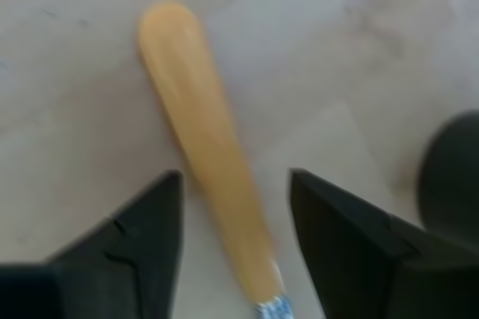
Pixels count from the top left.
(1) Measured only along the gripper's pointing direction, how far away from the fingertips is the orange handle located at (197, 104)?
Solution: about 0.3 inches
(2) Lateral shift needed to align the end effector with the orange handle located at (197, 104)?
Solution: left: 0.4 inches
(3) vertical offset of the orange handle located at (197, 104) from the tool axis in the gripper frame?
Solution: up: 0.9 inches
